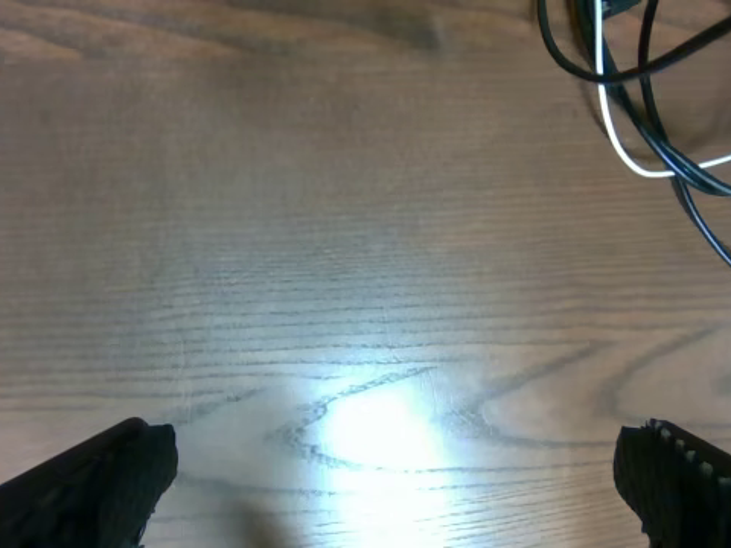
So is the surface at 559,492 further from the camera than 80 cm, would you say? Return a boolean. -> False
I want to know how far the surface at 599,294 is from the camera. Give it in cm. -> 30.4 cm
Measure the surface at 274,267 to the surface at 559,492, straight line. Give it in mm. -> 249 mm
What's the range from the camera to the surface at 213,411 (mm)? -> 292 mm
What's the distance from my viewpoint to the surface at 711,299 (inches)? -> 12.4 in
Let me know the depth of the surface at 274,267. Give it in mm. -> 277 mm
